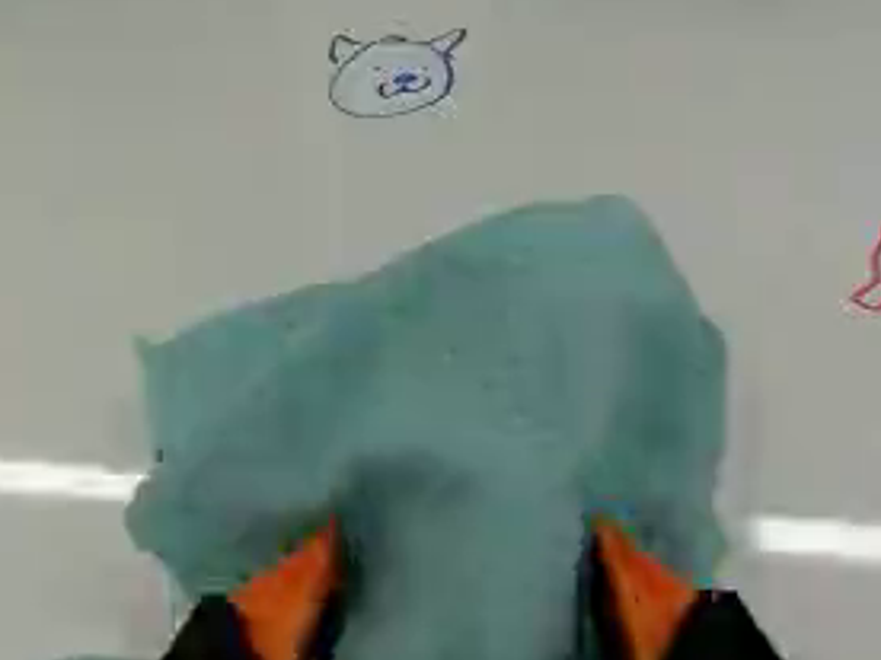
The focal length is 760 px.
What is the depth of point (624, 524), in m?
0.19
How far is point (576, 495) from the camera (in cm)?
17.8
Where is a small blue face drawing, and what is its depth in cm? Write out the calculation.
Position in the image: (384, 78)
Edges: (332, 78), (450, 71)
Size in the image = √((450 - 332)² + (78 - 71)²) = 118 px
Actual size ≈ 5.4 cm
Depth = focal length · actual size / size in the image = 760 · 5.4 / 118 = 34.8 cm
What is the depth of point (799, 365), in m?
0.25
